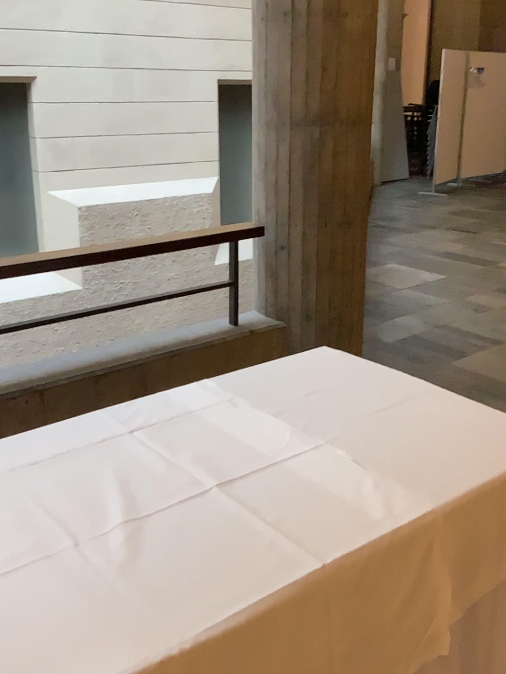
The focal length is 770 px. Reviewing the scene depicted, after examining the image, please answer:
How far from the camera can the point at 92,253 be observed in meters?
2.85

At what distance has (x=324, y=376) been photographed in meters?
2.18

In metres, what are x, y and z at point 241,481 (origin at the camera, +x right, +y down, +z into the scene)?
(-0.02, 0.30, 1.65)

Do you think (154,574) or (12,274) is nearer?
(154,574)

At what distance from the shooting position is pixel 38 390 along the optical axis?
2.88 meters

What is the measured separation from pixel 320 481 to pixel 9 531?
62 centimetres

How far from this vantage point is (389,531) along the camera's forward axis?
57.5 inches

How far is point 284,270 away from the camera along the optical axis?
343 cm

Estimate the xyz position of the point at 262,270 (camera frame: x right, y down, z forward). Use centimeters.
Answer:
(4, -30, 347)

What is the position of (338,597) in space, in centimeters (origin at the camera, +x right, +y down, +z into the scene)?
(15, 46, 139)

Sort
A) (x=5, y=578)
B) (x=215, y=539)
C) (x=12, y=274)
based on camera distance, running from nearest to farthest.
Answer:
(x=5, y=578)
(x=215, y=539)
(x=12, y=274)

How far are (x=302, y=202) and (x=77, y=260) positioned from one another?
1.04 meters

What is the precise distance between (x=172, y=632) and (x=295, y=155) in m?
2.41

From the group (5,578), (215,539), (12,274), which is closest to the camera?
(5,578)

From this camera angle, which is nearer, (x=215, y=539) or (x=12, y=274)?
(x=215, y=539)

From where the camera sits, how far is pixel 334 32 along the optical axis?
3.08m

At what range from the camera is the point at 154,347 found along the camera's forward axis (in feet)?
10.6

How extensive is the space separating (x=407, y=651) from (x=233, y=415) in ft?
2.24

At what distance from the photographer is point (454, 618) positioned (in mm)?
1672

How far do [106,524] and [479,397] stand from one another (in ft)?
9.10

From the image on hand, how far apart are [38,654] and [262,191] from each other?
8.07ft

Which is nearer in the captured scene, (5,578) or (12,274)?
(5,578)

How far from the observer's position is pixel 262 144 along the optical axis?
3.27 meters
